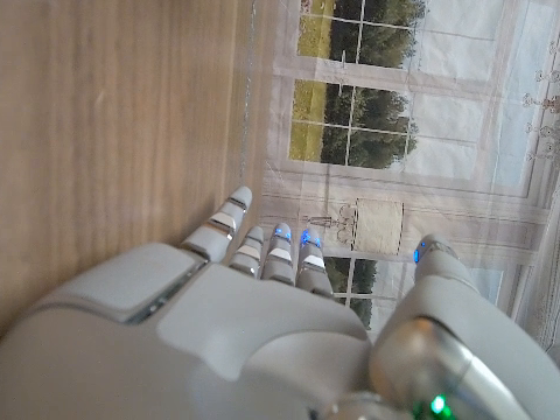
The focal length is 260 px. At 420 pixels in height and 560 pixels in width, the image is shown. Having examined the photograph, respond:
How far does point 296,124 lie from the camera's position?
556mm

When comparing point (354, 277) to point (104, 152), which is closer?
point (104, 152)

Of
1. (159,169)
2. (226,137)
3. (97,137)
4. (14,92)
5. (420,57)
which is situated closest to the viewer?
(14,92)

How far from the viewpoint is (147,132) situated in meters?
0.11

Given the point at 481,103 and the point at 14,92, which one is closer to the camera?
the point at 14,92

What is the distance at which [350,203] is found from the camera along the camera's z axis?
1.861 feet

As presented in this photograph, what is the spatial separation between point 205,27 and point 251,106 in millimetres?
174

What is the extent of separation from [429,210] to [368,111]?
0.820 ft

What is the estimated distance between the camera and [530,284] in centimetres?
56.9

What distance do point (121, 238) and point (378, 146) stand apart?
547mm

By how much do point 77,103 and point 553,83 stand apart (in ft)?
2.71

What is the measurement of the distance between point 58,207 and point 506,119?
74.7cm

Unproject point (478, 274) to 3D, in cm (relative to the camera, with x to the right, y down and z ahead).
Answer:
(48.2, 14.5, 57.6)

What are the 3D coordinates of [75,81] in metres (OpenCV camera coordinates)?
(-0.051, -0.030, 0.073)

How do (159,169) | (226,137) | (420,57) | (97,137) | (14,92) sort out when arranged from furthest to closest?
1. (420,57)
2. (226,137)
3. (159,169)
4. (97,137)
5. (14,92)

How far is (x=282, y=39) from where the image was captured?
21.24 inches

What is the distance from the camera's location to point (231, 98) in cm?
23.1

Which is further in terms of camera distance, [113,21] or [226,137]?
[226,137]

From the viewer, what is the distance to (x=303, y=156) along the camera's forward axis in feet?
1.84

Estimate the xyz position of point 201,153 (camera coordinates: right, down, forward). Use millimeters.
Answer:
(-49, -33, 171)

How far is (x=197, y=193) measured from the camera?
0.562ft

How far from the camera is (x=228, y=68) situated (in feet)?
0.70

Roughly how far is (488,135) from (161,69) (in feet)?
2.20
